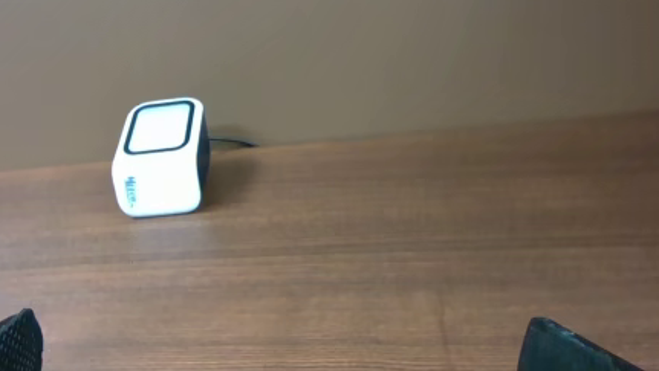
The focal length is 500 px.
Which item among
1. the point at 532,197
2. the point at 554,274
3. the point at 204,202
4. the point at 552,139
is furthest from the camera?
the point at 552,139

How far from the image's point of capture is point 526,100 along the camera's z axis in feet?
2.016

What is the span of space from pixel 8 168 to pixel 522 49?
690 millimetres

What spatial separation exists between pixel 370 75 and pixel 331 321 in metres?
0.334

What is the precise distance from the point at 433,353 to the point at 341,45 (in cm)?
37.3

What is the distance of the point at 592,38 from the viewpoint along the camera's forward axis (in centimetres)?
57.9

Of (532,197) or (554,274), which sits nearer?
(554,274)

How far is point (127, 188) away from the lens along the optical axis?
488mm

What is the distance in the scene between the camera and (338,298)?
0.379 m

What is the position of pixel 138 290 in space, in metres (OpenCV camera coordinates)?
(-0.159, 0.088, 0.405)

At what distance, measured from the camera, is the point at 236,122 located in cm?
62.7

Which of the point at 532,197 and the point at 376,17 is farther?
the point at 376,17

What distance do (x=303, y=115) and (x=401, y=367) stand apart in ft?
1.217

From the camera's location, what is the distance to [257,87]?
23.78 inches

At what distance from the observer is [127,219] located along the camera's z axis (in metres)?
0.506

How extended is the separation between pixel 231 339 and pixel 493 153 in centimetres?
35.7

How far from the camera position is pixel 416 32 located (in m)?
0.574

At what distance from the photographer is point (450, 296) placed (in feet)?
1.222

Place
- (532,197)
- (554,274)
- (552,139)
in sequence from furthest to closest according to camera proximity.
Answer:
(552,139) > (532,197) > (554,274)

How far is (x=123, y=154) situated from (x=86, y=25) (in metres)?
0.192

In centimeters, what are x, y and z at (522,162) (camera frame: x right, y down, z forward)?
(20.0, -2.5, 54.0)

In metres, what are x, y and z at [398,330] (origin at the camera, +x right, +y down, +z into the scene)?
(0.046, 0.098, 0.347)

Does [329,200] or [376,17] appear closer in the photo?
[329,200]
